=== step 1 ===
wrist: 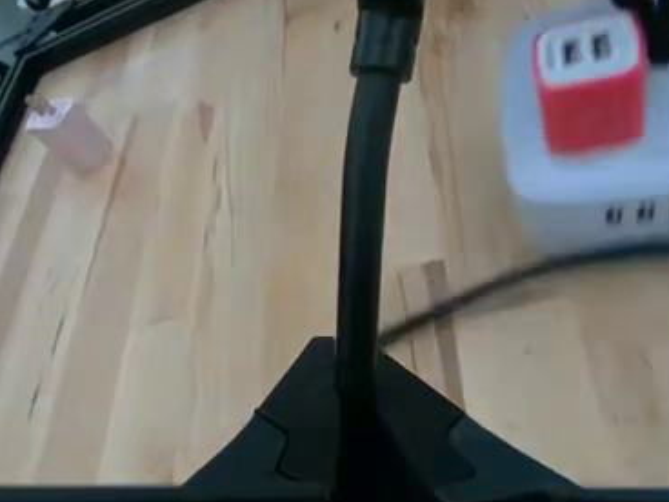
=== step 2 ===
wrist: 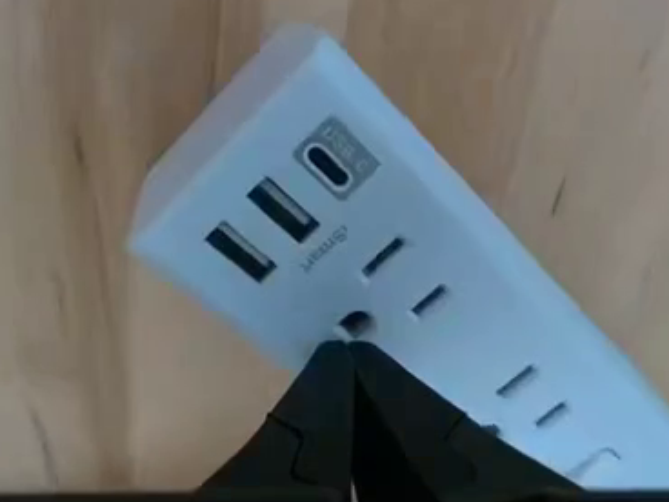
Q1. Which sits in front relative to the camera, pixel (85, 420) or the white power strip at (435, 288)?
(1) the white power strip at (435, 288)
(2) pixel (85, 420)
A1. 1

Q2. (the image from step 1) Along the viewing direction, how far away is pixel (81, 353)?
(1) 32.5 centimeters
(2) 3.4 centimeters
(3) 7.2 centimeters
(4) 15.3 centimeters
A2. 1

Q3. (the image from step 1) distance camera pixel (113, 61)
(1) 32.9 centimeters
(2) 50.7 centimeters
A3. 2

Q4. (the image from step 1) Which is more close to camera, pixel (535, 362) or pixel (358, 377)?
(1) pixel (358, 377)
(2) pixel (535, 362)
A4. 1

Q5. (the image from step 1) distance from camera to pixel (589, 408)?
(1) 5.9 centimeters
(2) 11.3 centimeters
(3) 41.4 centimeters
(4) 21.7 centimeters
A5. 4

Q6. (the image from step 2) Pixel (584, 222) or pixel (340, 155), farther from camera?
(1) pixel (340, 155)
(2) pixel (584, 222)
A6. 2

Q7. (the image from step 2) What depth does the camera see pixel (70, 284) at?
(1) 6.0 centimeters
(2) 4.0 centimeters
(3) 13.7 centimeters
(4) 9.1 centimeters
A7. 3

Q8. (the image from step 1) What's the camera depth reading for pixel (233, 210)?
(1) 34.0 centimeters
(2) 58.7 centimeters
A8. 1

